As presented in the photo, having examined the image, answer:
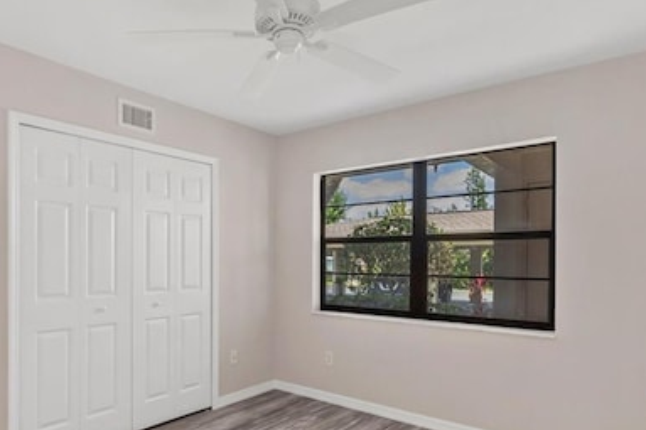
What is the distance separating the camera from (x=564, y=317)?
3140 mm

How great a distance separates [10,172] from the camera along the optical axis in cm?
252

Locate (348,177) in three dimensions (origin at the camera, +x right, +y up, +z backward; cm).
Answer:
(21, 34, -446)

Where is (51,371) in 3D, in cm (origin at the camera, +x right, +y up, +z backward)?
(-184, -106, -261)

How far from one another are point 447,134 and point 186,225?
7.53 feet

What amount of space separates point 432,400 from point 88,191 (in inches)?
124

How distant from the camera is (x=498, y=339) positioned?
335 centimetres

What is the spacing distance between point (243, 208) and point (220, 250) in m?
0.53

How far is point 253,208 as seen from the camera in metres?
4.42

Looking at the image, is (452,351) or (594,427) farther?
(452,351)

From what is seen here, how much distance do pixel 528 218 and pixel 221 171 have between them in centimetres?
258

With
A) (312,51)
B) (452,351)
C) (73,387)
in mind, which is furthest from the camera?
(452,351)

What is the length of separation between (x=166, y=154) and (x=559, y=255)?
304 cm

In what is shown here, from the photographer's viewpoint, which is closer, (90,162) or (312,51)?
(312,51)

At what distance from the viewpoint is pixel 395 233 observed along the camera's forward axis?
4102 millimetres

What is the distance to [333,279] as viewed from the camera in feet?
14.5

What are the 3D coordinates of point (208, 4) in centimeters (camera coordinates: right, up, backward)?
(-61, 106, -228)

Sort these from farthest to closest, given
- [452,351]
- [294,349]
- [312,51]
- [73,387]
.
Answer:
[294,349] > [452,351] > [73,387] > [312,51]

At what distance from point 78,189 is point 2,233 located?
59 centimetres

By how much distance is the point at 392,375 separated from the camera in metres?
3.77

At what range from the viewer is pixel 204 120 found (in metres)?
3.92

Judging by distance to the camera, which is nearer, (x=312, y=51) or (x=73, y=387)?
(x=312, y=51)

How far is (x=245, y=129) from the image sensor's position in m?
4.37
